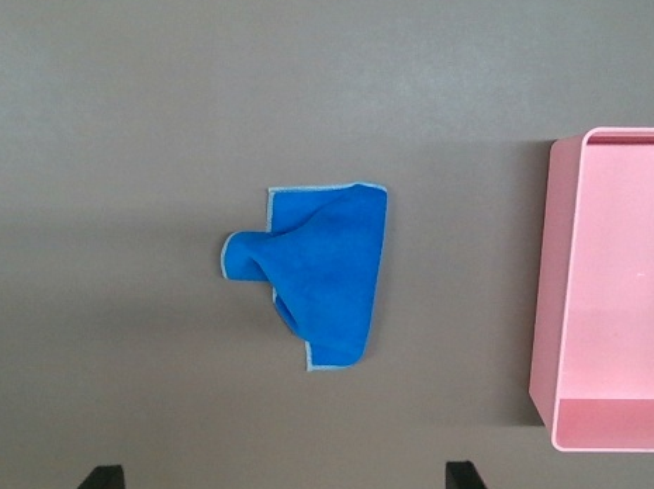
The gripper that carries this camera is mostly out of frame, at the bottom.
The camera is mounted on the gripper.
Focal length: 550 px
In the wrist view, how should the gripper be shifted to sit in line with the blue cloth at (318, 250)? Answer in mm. 9 mm to the right and 35 mm up should do it.
